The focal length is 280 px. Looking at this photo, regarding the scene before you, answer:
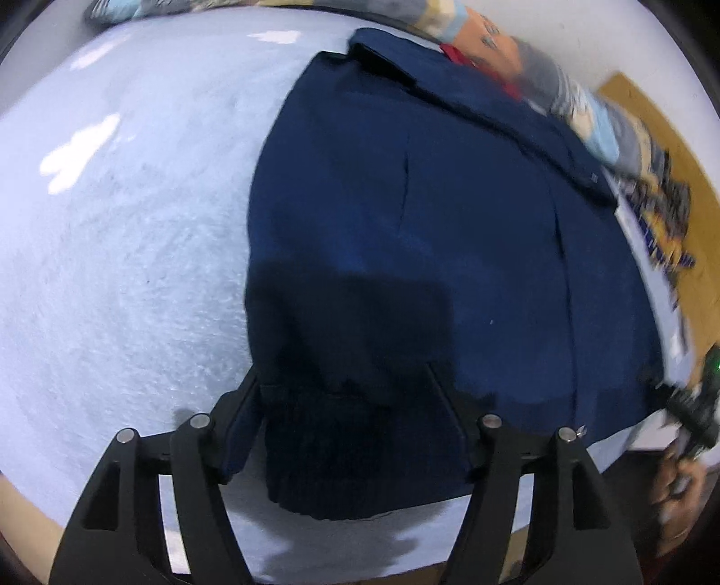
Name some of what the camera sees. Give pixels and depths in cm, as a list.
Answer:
- pale blue blanket (134, 269): 10.6 cm
- navy jacket (405, 202): 14.8 cm

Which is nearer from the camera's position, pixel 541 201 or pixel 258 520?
pixel 258 520

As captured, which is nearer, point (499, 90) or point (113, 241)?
point (113, 241)

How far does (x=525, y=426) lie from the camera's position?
123mm

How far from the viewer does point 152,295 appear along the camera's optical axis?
10.5cm

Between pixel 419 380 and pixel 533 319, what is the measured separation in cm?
9.8

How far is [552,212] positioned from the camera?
19.2cm

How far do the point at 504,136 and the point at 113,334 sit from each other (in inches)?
14.09

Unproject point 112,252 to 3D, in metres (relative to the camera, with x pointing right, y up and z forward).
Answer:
(-0.122, 0.021, 0.105)

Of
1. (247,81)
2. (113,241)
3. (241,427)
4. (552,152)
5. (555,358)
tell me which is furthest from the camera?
(552,152)

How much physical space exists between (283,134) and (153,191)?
0.285 feet

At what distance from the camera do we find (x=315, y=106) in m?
0.164

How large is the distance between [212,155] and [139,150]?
2.36 inches

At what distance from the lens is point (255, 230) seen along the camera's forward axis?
0.417ft

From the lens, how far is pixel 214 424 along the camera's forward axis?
0.071 meters

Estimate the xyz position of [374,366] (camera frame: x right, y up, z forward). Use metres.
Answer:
(0.012, -0.031, 0.111)

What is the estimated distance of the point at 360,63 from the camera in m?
0.209

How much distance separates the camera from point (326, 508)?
0.089 m
